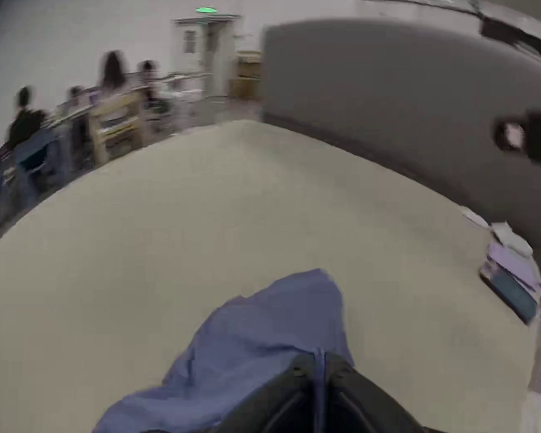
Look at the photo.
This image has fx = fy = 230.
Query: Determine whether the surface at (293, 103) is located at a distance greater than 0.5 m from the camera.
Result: yep
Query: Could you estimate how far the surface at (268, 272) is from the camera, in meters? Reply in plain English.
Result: The range from the camera to the surface at (268, 272) is 0.384 m.
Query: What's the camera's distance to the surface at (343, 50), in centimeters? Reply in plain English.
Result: Along the camera's viewing axis, the surface at (343, 50) is 67.5 cm out.
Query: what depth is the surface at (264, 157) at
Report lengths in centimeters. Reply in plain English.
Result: The depth of the surface at (264, 157) is 77.4 cm.
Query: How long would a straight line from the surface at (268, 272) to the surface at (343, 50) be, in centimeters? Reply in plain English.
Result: The straight-line distance between the surface at (268, 272) and the surface at (343, 50) is 77.9 cm.
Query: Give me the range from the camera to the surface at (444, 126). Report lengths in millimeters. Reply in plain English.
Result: The camera sees the surface at (444, 126) at a depth of 507 mm.
